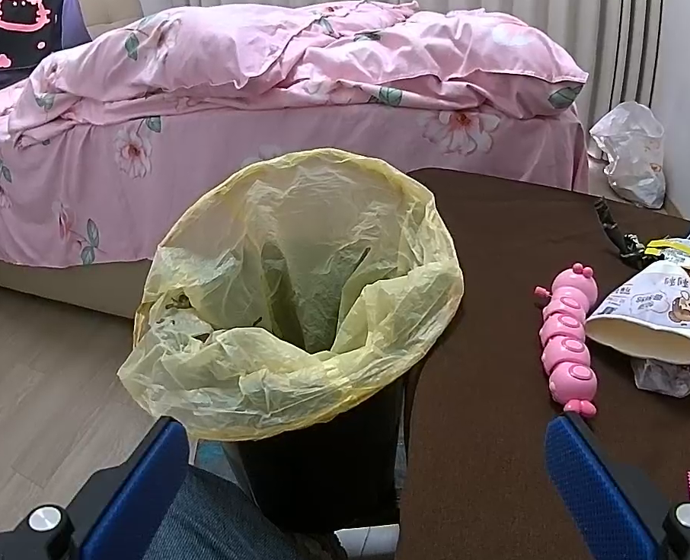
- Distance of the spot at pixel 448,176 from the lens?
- Roughly 58.3 centimeters.
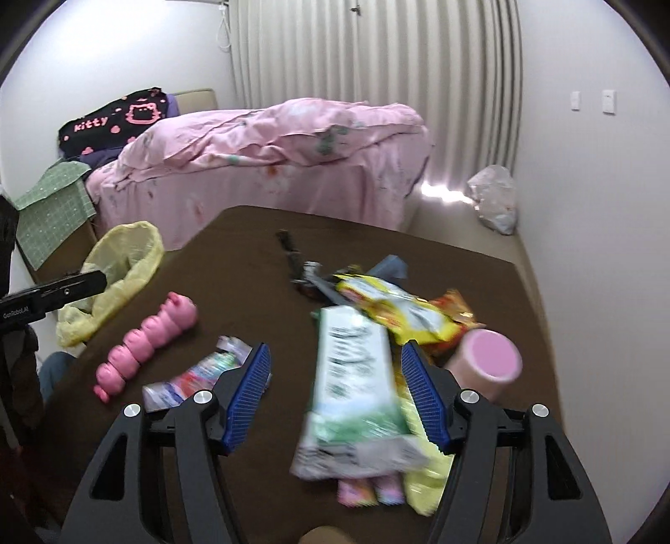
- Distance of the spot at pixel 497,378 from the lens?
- Roughly 14.5 centimeters.
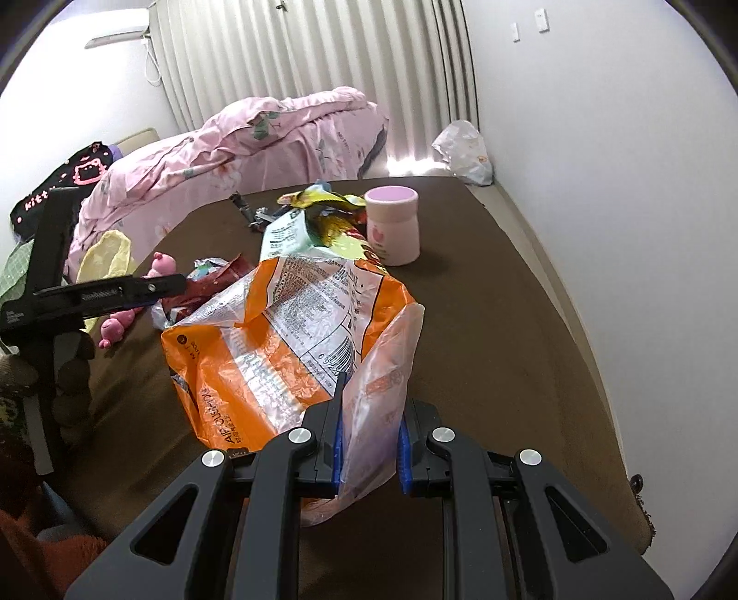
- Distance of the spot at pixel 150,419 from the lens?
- Roughly 15.9 centimeters.
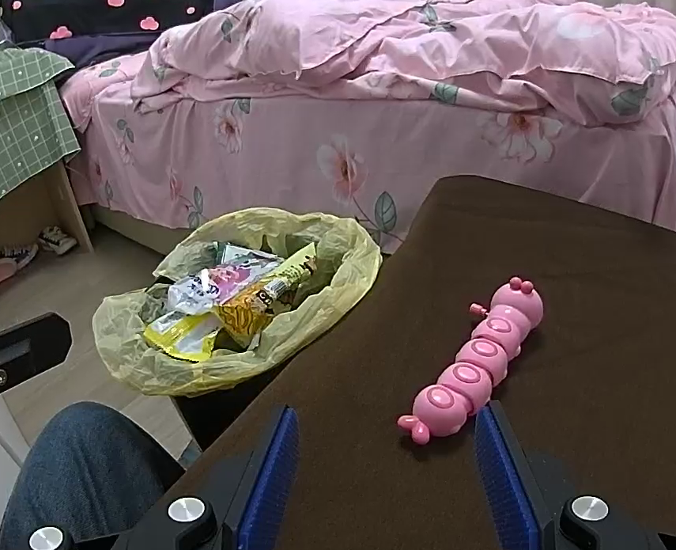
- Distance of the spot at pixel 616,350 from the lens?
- Roughly 31.4 centimeters.
